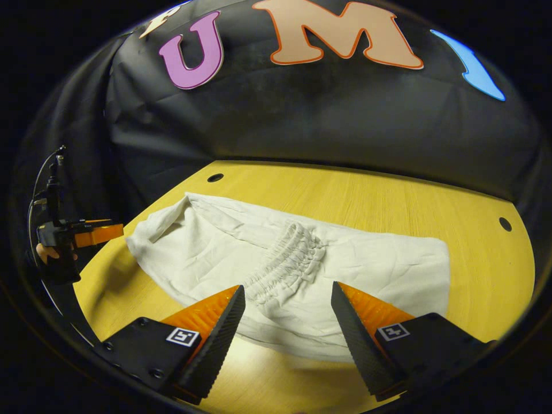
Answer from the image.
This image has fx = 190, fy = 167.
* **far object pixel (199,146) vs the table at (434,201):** Pixel (199,146)
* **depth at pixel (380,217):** 10.9 inches
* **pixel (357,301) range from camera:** 4.0 inches
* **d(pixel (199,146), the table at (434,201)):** 30.3 inches
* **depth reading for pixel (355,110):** 11.5 inches
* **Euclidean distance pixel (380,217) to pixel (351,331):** 9.8 inches
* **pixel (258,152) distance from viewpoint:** 19.2 inches
